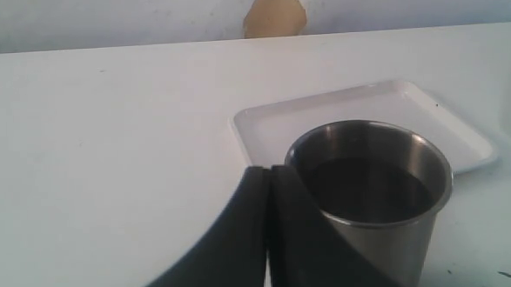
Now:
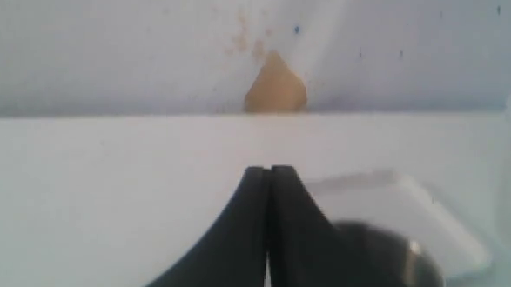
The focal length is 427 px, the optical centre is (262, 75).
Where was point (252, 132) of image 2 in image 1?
[253, 57]
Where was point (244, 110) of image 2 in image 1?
[244, 36]
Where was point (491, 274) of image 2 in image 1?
[496, 167]
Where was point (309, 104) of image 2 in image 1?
[309, 25]
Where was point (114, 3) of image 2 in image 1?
out of view
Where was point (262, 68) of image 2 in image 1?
out of view
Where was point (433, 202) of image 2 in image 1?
[437, 105]
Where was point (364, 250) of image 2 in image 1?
[368, 145]
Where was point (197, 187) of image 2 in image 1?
[203, 111]
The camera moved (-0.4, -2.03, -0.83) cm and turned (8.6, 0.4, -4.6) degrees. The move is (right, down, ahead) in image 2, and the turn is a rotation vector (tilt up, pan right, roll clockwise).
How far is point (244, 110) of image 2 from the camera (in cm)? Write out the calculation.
Same point in image 1: (244, 36)
Lens distortion: small
Without the rotation = (244, 36) rotated by (-8.6, -0.4, 4.6) degrees = (242, 99)
Shift in y = 99 - 110 = -11 px
Pixels from centre = 99 - 75 = 24 px
Depth = (focal length * move down - pixels from centre * move ahead) / shift = (427 * (-2.03) - 24 * (-0.83)) / (-11) = (-866.81 - (-19.92)) / (-11) = -846.89 / (-11) = 77.0 cm
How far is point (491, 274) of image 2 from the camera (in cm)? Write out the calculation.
Same point in image 1: (496, 167)
Lens distortion: small
Without the rotation = (496, 167) rotated by (-8.6, -0.4, 4.6) degrees = (492, 256)
Shift in y = 256 - 274 = -18 px
Pixels from centre = 256 - 75 = 181 px
Depth = (focal length * move down - pixels from centre * move ahead) / shift = (427 * (-2.03) - 181 * (-0.83)) / (-18) = (-866.81 - (-150.23)) / (-18) = -716.58 / (-18) = 39.8 cm
